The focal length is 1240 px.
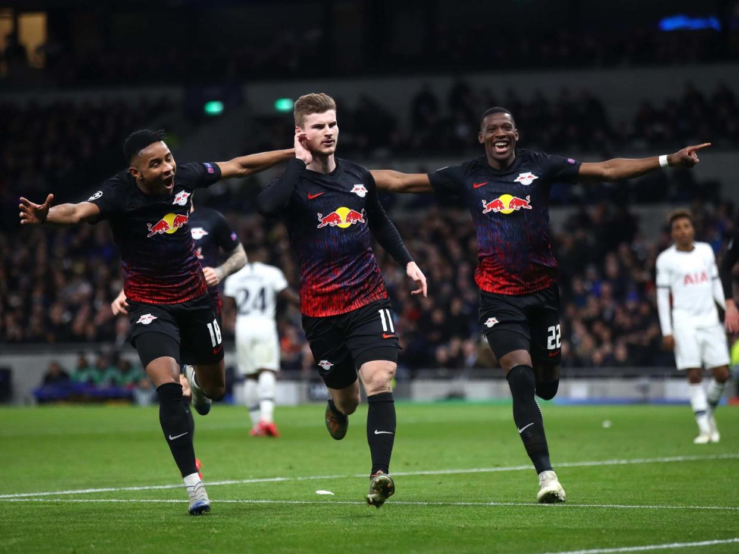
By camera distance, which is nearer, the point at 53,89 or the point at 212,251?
the point at 212,251

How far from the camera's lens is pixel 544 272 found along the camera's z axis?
29.9 ft

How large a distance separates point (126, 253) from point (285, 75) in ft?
108

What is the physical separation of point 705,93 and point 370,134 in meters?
9.72

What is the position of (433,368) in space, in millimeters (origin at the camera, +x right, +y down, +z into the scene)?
(1488, 2118, 28844)

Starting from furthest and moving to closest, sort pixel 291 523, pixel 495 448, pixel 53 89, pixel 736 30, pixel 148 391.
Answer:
pixel 53 89, pixel 736 30, pixel 148 391, pixel 495 448, pixel 291 523

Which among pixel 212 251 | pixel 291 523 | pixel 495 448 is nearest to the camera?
pixel 291 523

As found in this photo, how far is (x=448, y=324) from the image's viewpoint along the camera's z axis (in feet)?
94.9

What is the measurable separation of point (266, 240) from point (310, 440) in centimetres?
1762

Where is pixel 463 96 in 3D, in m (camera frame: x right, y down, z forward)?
(2.81, -5.38, 36.88)

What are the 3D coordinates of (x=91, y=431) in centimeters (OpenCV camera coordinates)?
(-427, 238, 1906)

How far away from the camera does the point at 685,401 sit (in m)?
26.1

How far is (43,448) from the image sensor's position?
15477 mm

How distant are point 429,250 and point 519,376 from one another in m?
22.4

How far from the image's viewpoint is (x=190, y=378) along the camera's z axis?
38.8ft

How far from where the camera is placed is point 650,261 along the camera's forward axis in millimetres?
28594

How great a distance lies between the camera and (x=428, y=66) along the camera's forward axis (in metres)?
39.0

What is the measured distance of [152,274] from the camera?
8664mm

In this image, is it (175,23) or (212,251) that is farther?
(175,23)

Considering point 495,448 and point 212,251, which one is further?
point 495,448

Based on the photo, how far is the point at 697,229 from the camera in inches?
1099

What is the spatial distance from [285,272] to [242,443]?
1573 cm

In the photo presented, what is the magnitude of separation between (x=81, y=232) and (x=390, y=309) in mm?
29320
